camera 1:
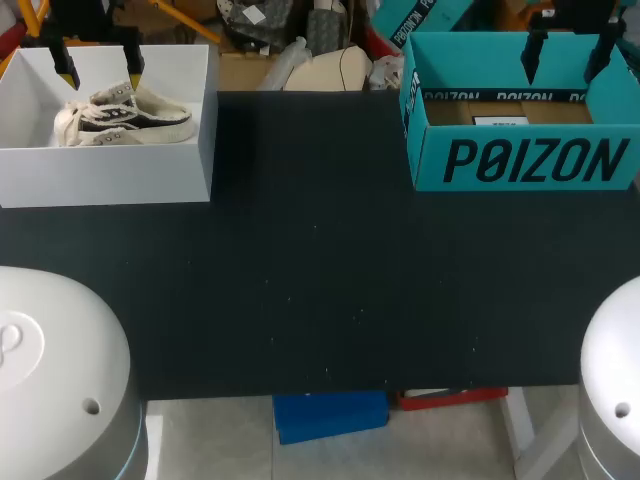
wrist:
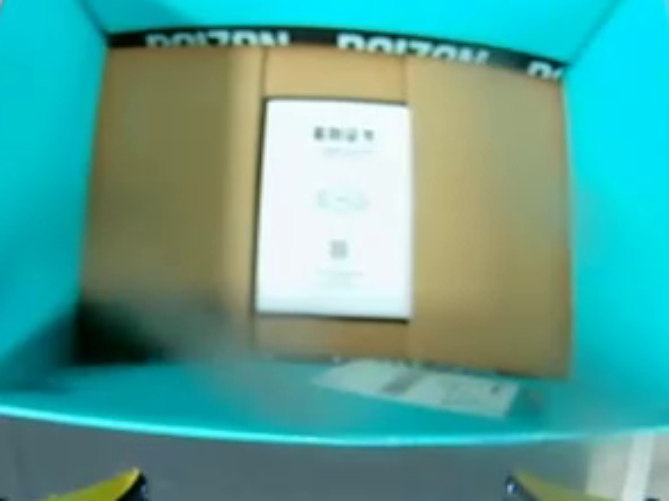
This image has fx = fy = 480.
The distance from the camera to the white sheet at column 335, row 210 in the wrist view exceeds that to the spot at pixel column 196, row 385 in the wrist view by 11 cm.
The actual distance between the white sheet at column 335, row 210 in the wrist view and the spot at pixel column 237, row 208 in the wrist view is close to 7 cm.
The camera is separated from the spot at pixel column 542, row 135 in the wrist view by 36 cm.
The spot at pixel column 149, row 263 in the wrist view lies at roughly 35 cm from the camera.
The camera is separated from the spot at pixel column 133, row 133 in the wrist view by 36 cm.
